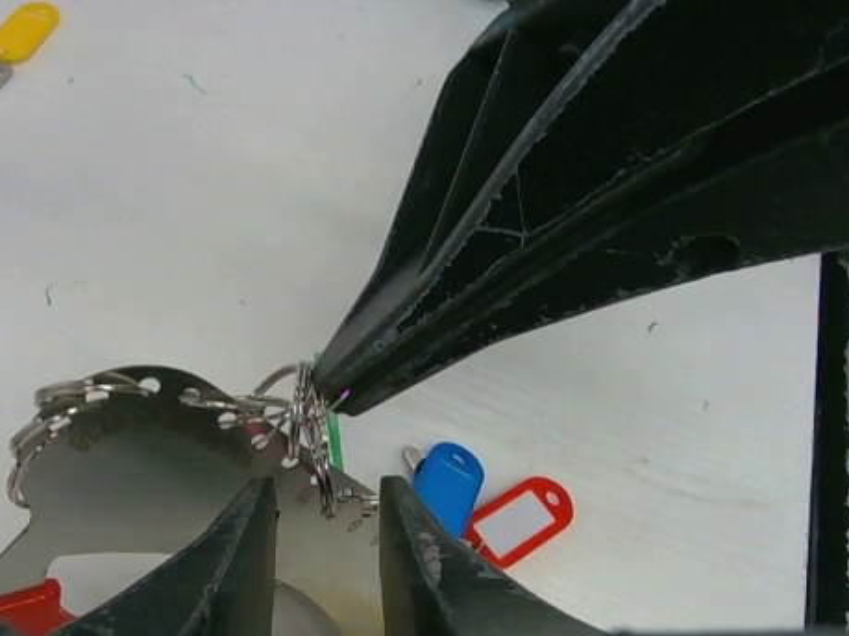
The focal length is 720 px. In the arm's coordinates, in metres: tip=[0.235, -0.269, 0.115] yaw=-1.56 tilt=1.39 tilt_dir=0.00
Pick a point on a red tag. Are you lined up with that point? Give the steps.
Red tag: at (529, 514)
Spot straight below the gripper: (324, 501)
Error right in the image ~ 0.076 m
Error up in the image ~ 0.033 m
Image right, in the arm's axes = (cos(yaw), sin(yaw)) = (cos(-1.56), sin(-1.56)) = (0.011, -1.000)
Image up, in the arm's axes = (-sin(yaw), cos(yaw)) = (1.000, 0.011)
Move = error right * image right + error up * image up = 0.076 * (0.011, -1.000) + 0.033 * (1.000, 0.011) = (0.034, -0.076) m
New position = tip + move = (0.235, -0.269) + (0.034, -0.076) = (0.269, -0.345) m
Length of the move = sqrt(0.034**2 + (-0.076)**2) = 0.083 m
Lined up (within 0.02 m)? 0.083 >= 0.02, so no
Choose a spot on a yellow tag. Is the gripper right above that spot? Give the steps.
Yellow tag: at (26, 28)
Spot straight below the gripper: (324, 501)
Error right in the image ~ -0.145 m
Error up in the image ~ 0.277 m
Image right, in the arm's axes = (cos(yaw), sin(yaw)) = (cos(-1.56), sin(-1.56)) = (0.011, -1.000)
Image up, in the arm's axes = (-sin(yaw), cos(yaw)) = (1.000, 0.011)
Move = error right * image right + error up * image up = -0.145 * (0.011, -1.000) + 0.277 * (1.000, 0.011) = (0.275, 0.148) m
New position = tip + move = (0.235, -0.269) + (0.275, 0.148) = (0.510, -0.121) m
Length of the move = sqrt(0.275**2 + 0.148**2) = 0.312 m
Lined up (within 0.02 m)? 0.312 >= 0.02, so no
